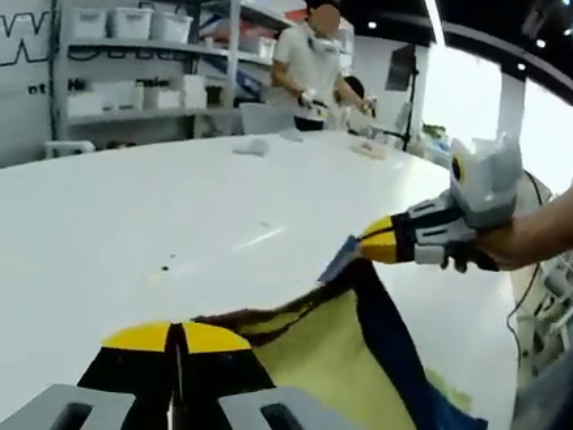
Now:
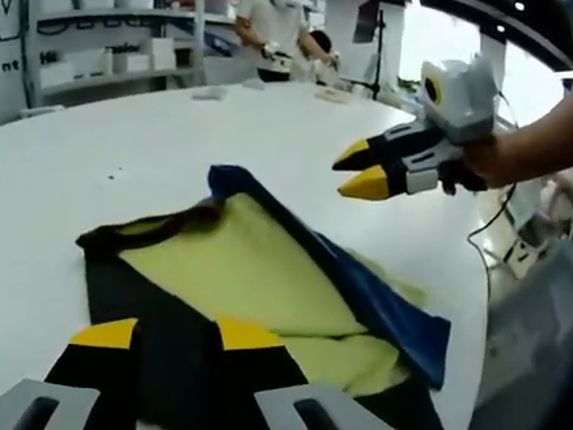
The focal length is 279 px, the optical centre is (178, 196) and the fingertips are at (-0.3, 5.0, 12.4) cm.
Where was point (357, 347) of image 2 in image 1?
out of view
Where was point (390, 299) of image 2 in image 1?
[445, 411]
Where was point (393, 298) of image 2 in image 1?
[448, 408]
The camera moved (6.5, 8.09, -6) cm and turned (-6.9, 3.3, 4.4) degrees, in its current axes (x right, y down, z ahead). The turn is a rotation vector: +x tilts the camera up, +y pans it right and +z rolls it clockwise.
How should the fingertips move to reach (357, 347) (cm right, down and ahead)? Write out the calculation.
Same point in image 1: out of view, so can't triangulate
Depth: about 17.2 cm
Right of the camera: about 15.0 cm
Down from the camera: about 12.6 cm
Offset = (right, down, depth) - fingertips = (15.0, 12.6, 17.2) - (-0.3, 5.0, 12.4) = (15.3, 7.6, 4.8) cm
Between the fingers? no
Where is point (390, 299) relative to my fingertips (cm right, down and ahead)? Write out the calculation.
Same point in image 1: (445, 411)
Lens distortion: too large to triangulate
Depth: about 21.1 cm
Right of the camera: about 21.9 cm
Down from the camera: about 10.7 cm
Offset = (right, down, depth) - fingertips = (21.9, 10.7, 21.1) - (-0.3, 5.0, 12.4) = (22.2, 5.7, 8.7) cm
Between the fingers? no
